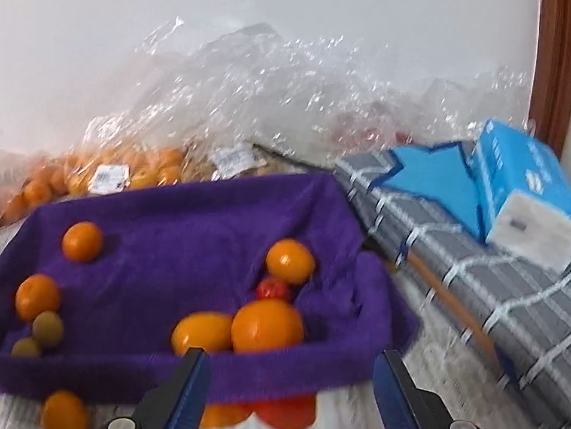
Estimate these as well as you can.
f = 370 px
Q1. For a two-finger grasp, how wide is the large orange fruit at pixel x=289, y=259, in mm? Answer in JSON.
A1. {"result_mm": 36}

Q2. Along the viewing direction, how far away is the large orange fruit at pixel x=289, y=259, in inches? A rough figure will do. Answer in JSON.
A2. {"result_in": 11}

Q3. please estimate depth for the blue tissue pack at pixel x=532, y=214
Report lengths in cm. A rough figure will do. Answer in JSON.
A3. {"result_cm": 24}

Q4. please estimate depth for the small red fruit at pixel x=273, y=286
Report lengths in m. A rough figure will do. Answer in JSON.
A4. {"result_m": 0.26}

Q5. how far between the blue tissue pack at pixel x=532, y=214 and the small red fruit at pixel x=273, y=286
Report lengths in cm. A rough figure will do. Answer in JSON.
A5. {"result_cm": 21}

